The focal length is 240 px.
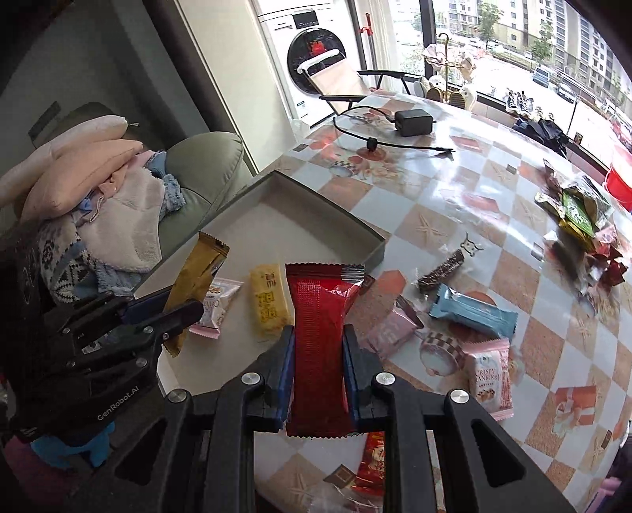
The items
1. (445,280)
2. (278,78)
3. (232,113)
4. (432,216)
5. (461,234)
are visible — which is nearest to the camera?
(445,280)

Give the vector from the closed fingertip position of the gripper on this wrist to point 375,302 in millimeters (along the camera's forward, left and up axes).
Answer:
(114, -57, 3)

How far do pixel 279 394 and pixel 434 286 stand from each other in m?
0.208

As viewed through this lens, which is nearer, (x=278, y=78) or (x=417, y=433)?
(x=417, y=433)

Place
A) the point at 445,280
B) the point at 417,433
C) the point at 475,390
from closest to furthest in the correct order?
the point at 417,433
the point at 475,390
the point at 445,280

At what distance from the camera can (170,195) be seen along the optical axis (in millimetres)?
545

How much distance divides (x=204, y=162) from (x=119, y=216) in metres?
0.292

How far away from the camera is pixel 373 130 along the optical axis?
403 mm

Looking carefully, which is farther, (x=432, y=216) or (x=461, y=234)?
(x=432, y=216)

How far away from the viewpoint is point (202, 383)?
0.748 ft

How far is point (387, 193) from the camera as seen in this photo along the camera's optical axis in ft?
1.026

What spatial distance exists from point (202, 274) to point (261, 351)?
0.109 metres

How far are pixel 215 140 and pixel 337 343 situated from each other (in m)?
0.759

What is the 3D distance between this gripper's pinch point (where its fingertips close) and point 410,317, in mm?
120

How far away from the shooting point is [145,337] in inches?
4.51

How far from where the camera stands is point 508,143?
325mm

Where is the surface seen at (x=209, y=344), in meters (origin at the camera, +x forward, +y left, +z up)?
(0.250, 0.125, -0.085)

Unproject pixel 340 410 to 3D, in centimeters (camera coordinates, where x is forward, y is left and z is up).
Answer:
(9.6, -1.0, -6.3)

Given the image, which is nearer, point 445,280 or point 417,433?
point 417,433

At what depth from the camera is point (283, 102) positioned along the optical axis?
2.940 feet

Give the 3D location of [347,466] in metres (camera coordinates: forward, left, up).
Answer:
(0.167, -0.026, -0.178)

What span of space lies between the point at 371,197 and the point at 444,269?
14.3cm

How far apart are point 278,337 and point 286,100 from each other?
56.25 inches

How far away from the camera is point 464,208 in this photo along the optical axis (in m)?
0.275

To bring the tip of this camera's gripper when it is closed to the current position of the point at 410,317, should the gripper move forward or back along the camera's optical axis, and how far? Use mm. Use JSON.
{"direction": "forward", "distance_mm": 85}

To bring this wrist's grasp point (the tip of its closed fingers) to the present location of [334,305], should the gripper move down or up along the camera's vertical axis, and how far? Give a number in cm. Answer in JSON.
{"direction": "up", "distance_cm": 2.0}

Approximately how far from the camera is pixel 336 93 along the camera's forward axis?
2.922 feet
